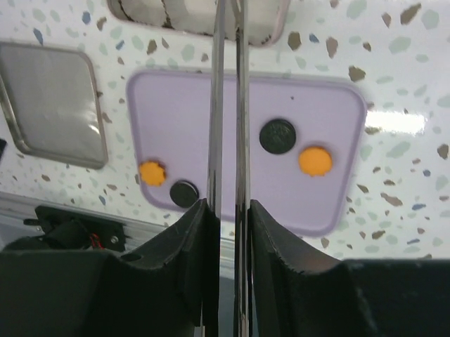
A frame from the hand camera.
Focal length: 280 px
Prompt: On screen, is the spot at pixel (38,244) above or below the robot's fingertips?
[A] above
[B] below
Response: [B] below

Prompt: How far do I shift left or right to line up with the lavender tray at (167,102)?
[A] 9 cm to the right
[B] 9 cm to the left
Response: [B] 9 cm to the left

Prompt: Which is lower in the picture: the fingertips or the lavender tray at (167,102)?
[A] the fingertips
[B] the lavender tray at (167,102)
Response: [A] the fingertips

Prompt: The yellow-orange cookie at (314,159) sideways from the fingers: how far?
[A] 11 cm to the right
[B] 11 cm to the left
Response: [A] 11 cm to the right

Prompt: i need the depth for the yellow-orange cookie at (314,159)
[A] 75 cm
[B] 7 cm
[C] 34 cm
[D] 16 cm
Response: [C] 34 cm

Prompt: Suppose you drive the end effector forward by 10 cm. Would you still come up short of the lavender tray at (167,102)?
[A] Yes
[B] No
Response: [A] Yes

